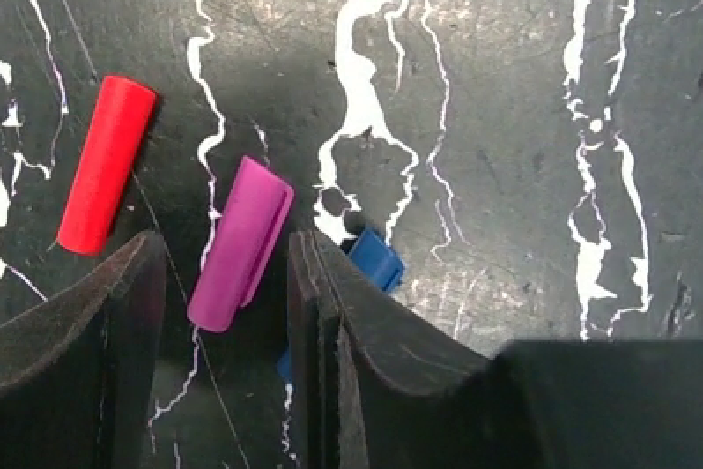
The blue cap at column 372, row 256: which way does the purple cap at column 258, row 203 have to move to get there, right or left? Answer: right
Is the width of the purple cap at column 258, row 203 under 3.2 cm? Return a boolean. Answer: true
